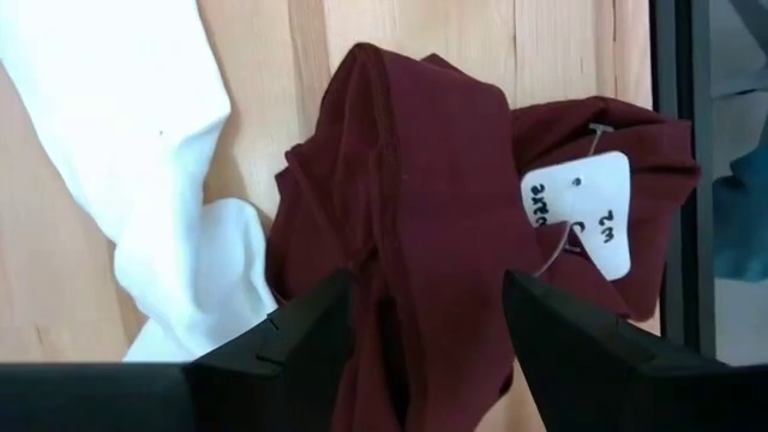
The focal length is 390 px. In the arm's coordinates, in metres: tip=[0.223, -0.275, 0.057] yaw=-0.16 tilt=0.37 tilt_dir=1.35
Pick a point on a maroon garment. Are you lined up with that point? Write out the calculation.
Maroon garment: at (420, 204)
Going straight down, the gripper lands at: (422, 285)
Gap right in the image ~ 0.000 m
Gap up in the image ~ 0.023 m
Image right, in the arm's axes = (cos(yaw), sin(yaw)) = (cos(-0.16), sin(-0.16)) = (0.987, -0.159)
Image up, in the arm's axes = (-sin(yaw), cos(yaw)) = (0.159, 0.987)
Move = gap right * image right + gap up * image up = 0.000 * (0.987, -0.159) + 0.023 * (0.159, 0.987) = (0.004, 0.023) m
Target = tip + move = (0.223, -0.275) + (0.004, 0.023) = (0.227, -0.252) m
Distance to move = sqrt(0.004**2 + 0.023**2) = 0.023 m
Lined up (within 0.02 m)? 0.023 >= 0.02, so no
